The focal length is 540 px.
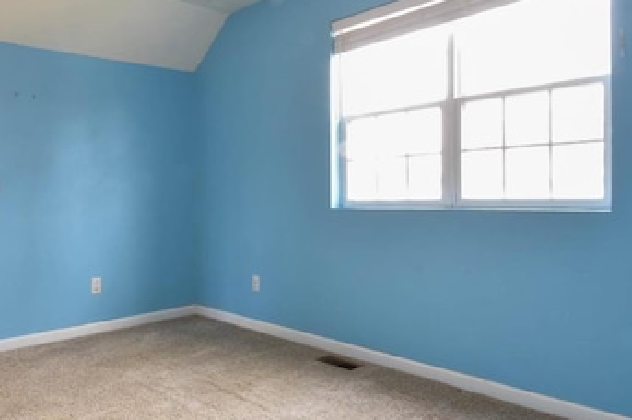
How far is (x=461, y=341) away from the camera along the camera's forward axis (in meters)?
3.02

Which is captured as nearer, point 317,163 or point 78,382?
point 78,382

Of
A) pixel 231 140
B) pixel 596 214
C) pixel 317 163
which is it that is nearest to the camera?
pixel 596 214

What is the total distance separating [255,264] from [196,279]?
853 millimetres

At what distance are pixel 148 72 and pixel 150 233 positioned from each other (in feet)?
4.48

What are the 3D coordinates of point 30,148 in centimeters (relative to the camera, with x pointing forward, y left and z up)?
(387, 210, 45)

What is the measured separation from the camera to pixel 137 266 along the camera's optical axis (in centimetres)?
449

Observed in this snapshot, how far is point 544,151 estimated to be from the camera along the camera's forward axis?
2734mm

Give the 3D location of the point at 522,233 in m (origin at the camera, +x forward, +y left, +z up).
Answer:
(2.76, -1.03, -0.12)

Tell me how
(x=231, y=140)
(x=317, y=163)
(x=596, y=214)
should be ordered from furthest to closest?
(x=231, y=140) → (x=317, y=163) → (x=596, y=214)

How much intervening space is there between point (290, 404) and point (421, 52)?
7.03 ft

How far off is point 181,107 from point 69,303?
1.90 metres

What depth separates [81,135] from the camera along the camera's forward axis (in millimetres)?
4141

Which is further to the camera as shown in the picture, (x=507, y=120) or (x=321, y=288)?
(x=321, y=288)

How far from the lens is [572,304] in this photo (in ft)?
8.55

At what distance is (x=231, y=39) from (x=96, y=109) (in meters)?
1.23

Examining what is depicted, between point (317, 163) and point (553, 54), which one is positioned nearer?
point (553, 54)

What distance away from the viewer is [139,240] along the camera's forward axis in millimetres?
4502

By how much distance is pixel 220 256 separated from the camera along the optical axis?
463 cm

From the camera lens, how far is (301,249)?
3.92 meters

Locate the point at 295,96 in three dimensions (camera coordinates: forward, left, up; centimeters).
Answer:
(392, 15, 83)

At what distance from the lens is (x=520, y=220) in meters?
2.77

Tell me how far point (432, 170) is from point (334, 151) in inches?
29.9
